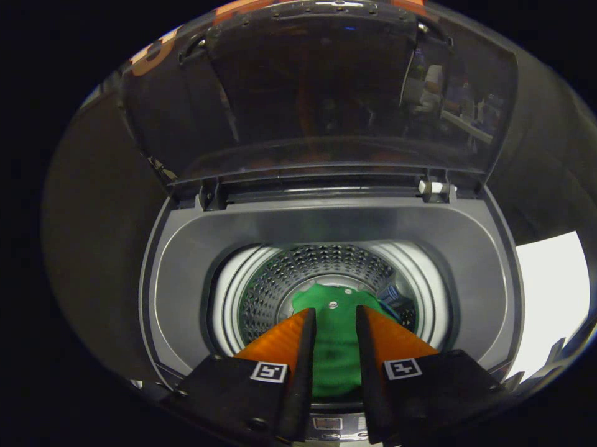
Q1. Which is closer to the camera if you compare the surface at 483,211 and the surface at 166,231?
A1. The surface at 483,211.

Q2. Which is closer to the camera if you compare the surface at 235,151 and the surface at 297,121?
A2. The surface at 297,121.

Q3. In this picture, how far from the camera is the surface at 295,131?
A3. ~15.9 cm.

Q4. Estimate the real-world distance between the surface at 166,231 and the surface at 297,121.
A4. ~17.9 cm.

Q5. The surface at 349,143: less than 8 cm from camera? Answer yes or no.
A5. No.

